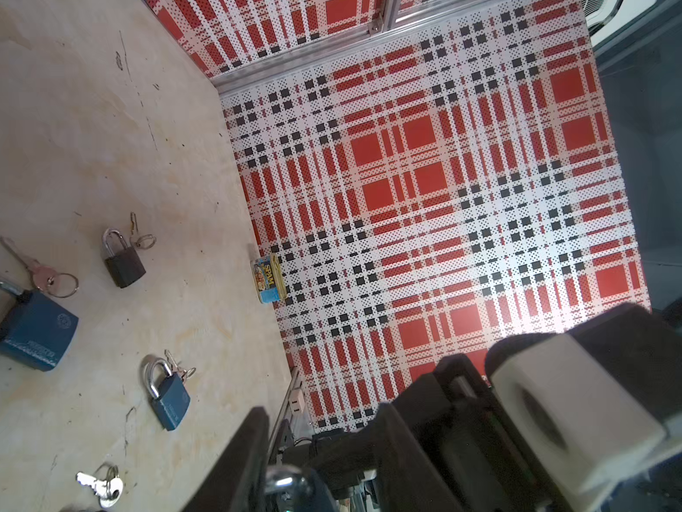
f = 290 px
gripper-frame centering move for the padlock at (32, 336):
6.9 in left; 1.4 in down.
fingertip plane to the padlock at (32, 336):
3.1 in.
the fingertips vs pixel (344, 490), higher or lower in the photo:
Higher.
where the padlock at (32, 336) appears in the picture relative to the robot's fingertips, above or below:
Above.
